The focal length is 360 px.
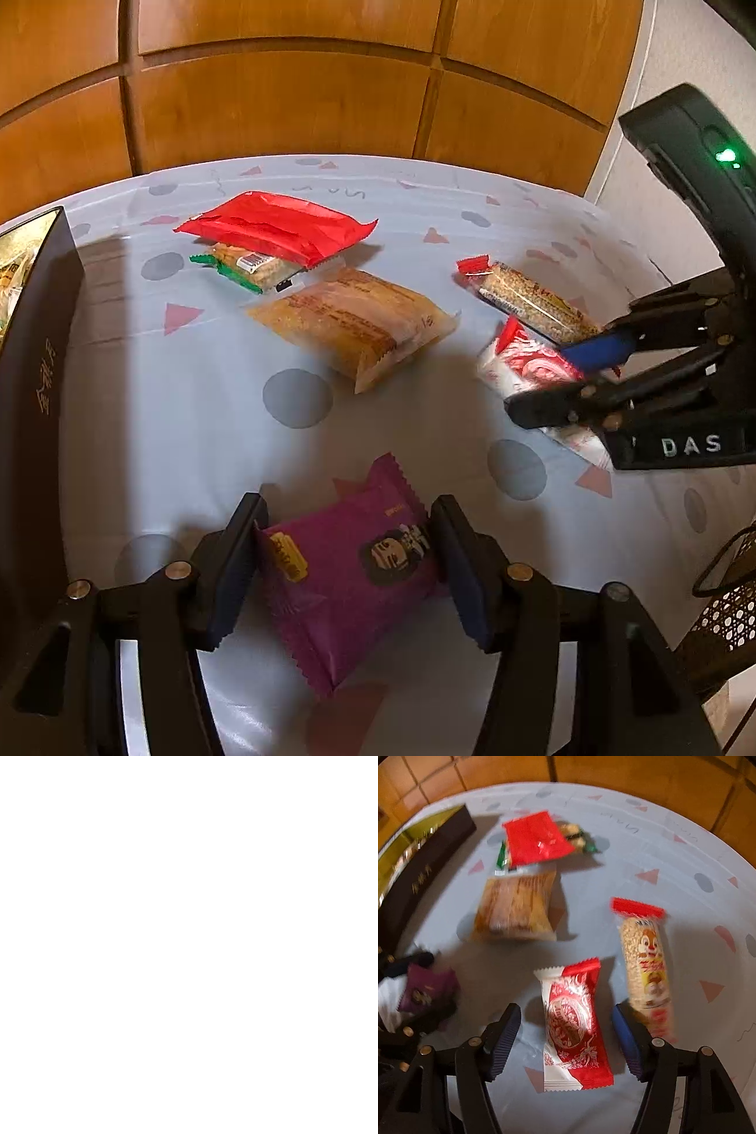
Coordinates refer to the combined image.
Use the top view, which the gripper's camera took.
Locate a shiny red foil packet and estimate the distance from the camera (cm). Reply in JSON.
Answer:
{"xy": [280, 224], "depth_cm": 19.2}

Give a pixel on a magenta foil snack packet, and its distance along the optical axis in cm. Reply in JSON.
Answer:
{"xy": [350, 581], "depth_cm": 8.3}

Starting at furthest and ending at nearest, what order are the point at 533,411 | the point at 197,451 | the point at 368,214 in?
the point at 368,214
the point at 533,411
the point at 197,451

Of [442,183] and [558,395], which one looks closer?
[558,395]

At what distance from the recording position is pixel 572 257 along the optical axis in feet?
1.074

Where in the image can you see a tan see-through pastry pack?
(356, 326)

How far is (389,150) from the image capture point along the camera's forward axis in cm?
43.9

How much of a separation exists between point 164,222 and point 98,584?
0.874 feet

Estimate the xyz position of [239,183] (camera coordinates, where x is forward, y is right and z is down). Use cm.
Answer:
(30.1, -13.3, -19.9)

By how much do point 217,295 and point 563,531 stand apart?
0.713ft

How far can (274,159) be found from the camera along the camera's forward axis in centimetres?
35.9

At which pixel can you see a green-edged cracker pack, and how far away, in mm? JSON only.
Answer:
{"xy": [246, 267], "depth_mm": 189}

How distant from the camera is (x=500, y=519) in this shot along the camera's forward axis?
5.20 inches

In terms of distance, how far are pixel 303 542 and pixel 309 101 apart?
0.481m

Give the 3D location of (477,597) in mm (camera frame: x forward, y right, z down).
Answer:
(66, 23, 47)

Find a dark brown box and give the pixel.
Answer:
(24, 407)

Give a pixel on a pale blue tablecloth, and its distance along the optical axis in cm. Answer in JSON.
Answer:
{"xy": [193, 407], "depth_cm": 14.0}

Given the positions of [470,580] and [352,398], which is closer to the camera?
[470,580]

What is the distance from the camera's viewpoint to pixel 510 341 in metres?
0.182

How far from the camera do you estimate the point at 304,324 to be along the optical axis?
0.529ft

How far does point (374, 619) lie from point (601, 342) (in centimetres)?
17.4

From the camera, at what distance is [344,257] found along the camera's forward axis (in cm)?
23.3

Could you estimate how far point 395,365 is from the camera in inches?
6.31
